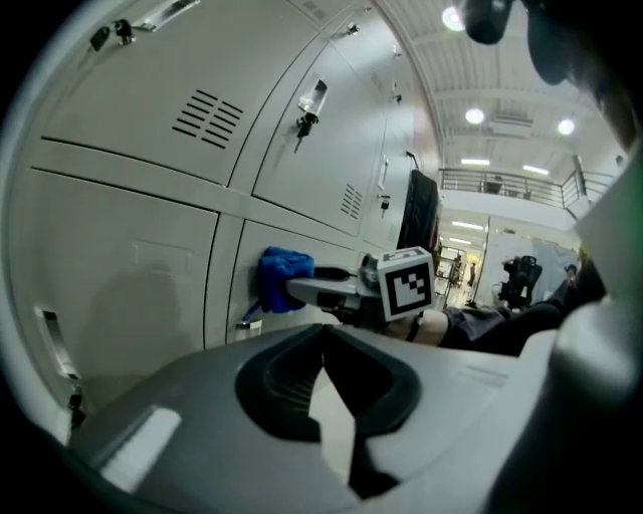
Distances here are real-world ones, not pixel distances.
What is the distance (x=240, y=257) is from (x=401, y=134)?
0.754m

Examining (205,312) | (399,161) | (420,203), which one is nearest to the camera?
(205,312)

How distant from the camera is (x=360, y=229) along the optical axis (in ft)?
1.249

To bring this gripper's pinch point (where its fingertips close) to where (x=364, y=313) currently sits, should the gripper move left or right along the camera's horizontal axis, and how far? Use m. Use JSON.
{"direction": "right", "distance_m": 0.043}

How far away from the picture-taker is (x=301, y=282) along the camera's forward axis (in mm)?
183

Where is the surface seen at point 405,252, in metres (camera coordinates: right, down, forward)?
(0.111, -0.002, 0.189)

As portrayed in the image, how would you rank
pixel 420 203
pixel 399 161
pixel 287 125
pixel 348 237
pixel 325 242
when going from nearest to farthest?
pixel 287 125 < pixel 325 242 < pixel 348 237 < pixel 399 161 < pixel 420 203

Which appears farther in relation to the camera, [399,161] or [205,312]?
[399,161]

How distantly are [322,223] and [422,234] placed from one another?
120.6 centimetres

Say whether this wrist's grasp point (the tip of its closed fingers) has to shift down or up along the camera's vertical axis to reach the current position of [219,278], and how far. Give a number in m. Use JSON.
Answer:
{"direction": "up", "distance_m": 0.023}

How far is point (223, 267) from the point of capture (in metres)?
0.168

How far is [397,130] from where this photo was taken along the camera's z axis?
0.469 metres

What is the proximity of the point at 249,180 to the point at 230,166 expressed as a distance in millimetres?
29

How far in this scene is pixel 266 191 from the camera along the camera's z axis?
0.189 m

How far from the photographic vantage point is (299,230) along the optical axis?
0.243 m

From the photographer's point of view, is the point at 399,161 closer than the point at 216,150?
No

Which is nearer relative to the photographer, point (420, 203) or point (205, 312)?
point (205, 312)

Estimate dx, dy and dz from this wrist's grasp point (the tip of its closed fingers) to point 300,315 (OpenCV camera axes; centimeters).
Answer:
(-5.1, 6.9, 17.6)

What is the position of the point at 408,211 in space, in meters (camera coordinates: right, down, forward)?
(0.702, -0.354, 1.125)

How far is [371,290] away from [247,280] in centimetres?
16.3

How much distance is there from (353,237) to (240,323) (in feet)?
0.964

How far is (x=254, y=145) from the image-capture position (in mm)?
159

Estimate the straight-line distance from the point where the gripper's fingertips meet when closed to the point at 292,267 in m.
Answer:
0.099

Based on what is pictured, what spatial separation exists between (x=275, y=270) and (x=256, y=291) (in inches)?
2.23

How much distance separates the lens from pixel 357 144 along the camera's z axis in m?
0.305

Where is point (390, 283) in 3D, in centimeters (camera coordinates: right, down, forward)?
(7.3, 3.2, 15.5)

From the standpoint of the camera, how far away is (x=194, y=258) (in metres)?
0.140
